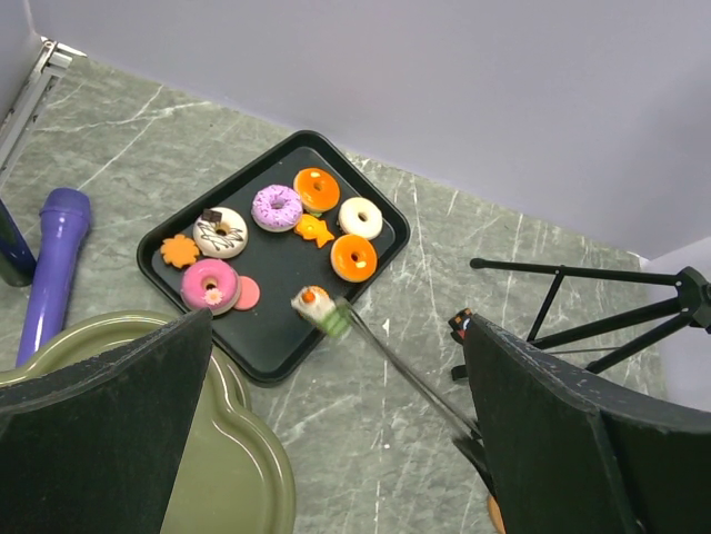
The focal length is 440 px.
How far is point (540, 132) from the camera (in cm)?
66.6
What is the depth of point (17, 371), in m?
0.229
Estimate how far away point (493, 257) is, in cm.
76.8
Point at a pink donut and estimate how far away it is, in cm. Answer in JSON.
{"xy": [211, 284], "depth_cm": 52.2}
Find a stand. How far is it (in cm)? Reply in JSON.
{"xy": [690, 308], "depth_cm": 46.0}
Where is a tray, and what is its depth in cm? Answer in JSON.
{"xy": [268, 339], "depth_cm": 55.4}
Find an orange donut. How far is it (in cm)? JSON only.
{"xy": [353, 256], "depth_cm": 62.4}
